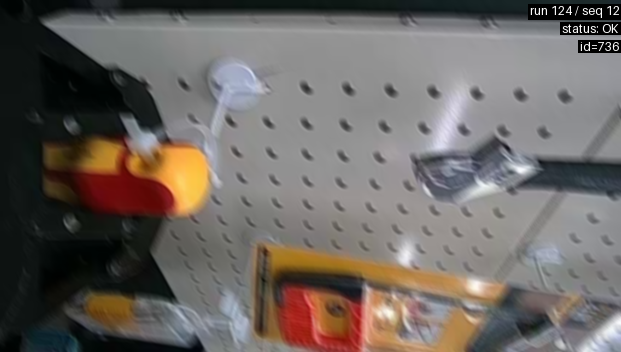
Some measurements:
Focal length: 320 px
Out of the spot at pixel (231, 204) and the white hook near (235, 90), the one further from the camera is the spot at pixel (231, 204).
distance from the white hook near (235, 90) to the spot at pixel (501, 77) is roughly 176 millimetres
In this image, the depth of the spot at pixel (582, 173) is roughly 147 millimetres.
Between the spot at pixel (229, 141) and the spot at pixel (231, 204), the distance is 73 millimetres.
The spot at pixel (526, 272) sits 338 millimetres from the camera.
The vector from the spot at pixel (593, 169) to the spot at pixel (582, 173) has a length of 5 millimetres.
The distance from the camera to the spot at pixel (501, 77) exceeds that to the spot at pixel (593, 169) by 57 millimetres.
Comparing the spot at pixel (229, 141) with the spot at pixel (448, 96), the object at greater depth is the spot at pixel (229, 141).
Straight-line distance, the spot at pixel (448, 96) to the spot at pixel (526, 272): 243 millimetres.
